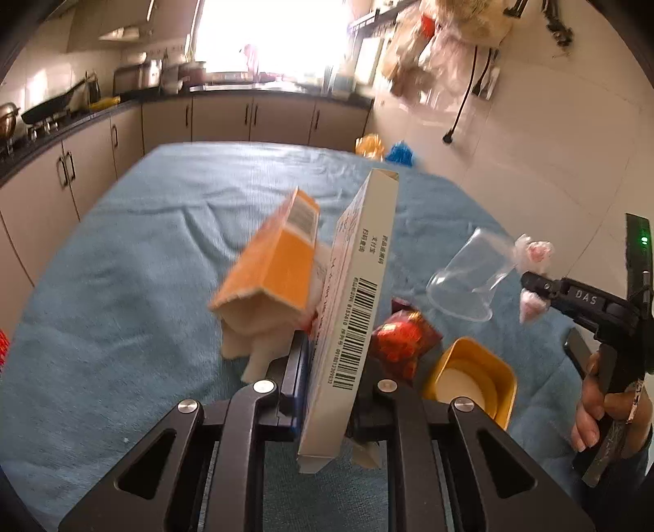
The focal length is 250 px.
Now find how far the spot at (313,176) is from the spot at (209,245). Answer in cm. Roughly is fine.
22 cm
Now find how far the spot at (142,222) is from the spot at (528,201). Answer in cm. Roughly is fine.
74 cm
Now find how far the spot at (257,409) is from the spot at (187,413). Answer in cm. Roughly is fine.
2 cm
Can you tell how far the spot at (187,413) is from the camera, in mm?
61 mm
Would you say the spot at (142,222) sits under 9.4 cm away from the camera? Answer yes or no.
No
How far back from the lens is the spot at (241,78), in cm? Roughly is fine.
139 cm
